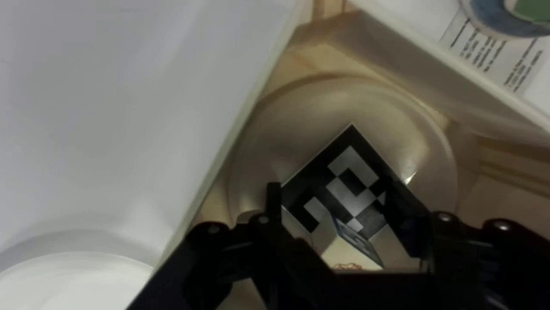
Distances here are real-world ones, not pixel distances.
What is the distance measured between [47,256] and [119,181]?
0.174 feet

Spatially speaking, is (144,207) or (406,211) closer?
(406,211)

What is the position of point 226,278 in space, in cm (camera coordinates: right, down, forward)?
(-1.8, 4.5, 11.6)

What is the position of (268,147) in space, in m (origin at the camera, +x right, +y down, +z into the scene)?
(-0.003, -0.004, 0.162)

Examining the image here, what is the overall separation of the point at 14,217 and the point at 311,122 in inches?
6.33

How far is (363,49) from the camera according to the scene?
5.91 inches

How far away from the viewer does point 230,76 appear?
15.3 centimetres

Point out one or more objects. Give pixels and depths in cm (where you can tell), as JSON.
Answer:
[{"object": "cube", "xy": [349, 254]}, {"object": "black-and-white patterned square", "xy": [345, 190], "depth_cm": 16.5}]

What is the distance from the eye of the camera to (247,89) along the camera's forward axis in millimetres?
155

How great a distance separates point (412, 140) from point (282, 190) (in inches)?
2.81

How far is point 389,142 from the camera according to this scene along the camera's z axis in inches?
6.39

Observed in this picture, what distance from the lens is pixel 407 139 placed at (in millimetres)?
162

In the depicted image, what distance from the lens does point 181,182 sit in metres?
0.16

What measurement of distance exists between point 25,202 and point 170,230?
0.07 meters

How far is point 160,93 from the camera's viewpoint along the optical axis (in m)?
0.15

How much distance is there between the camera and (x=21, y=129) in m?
0.16

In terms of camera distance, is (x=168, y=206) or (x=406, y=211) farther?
(x=168, y=206)

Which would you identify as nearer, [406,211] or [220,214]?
[406,211]
